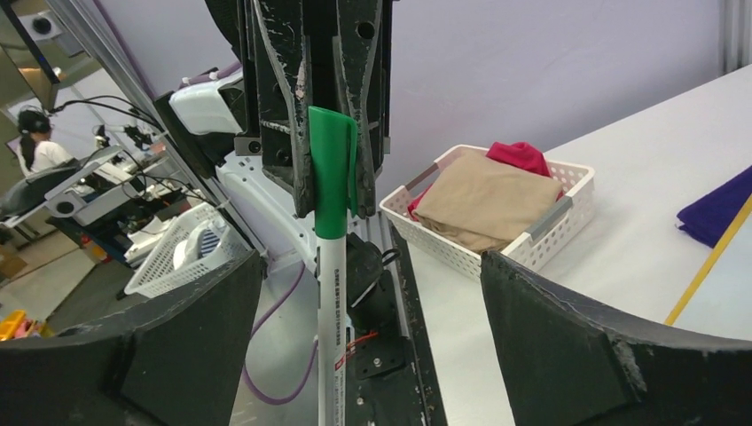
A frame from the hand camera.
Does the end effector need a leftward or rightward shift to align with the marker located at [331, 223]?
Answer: left
